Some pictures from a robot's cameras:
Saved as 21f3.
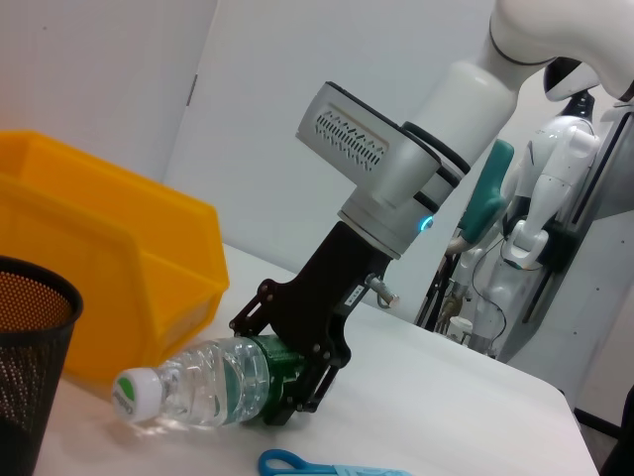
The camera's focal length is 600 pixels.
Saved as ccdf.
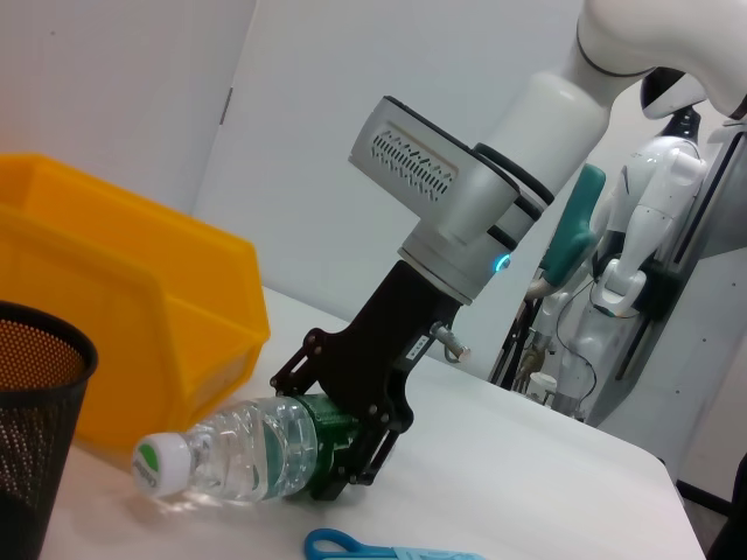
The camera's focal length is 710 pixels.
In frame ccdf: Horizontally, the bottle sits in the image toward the left.
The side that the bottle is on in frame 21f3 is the left.
